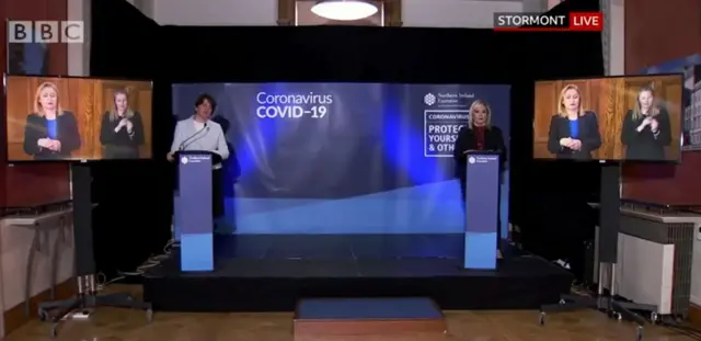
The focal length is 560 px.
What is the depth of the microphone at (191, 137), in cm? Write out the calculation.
Opposite edges: (177, 148), (205, 126)
Real span across the line of sight ≈ 35.7 cm
Apparent span = √((205 − 177)² + (148 − 126)²) = 36 px
Distance from the camera = focal length × real span / apparent span = 560 × 35.7 / 36 = 555.3 cm
